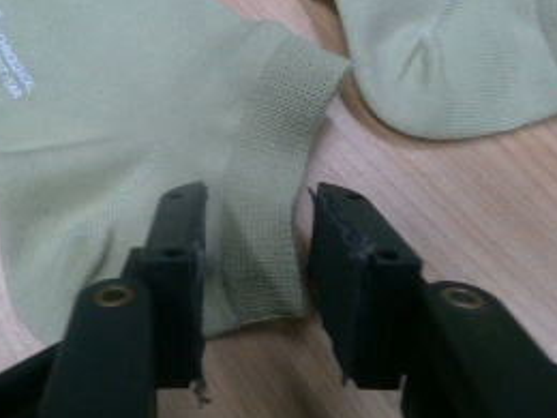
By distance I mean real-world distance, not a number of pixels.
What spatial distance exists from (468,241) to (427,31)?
0.063 meters

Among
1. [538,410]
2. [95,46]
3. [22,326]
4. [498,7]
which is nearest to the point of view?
[538,410]

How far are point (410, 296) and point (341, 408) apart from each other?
43 mm

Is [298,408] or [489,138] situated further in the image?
[489,138]

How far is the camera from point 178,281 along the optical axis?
7.0 centimetres

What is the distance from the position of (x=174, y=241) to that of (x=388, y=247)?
34 mm

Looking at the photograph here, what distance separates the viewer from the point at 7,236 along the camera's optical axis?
0.325ft

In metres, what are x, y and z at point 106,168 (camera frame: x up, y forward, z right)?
(0.009, 0.098, -0.038)

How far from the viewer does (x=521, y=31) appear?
144 millimetres

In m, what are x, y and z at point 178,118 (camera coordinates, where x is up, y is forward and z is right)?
(0.021, 0.106, -0.023)

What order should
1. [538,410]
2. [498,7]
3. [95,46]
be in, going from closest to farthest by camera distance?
[538,410], [95,46], [498,7]

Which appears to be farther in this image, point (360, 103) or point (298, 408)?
point (360, 103)

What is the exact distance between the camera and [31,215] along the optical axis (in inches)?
3.70

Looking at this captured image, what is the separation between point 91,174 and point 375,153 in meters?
0.072

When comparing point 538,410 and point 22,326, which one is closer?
point 538,410

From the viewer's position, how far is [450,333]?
0.209 ft

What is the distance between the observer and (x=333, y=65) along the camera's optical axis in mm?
101

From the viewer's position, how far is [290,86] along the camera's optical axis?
10.0cm

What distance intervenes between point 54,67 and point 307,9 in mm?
75

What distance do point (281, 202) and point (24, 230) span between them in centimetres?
5.6

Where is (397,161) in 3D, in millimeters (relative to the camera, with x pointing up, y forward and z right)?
(12, 126, 30)

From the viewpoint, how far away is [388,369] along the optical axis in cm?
7.6

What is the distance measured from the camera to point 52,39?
0.387 ft
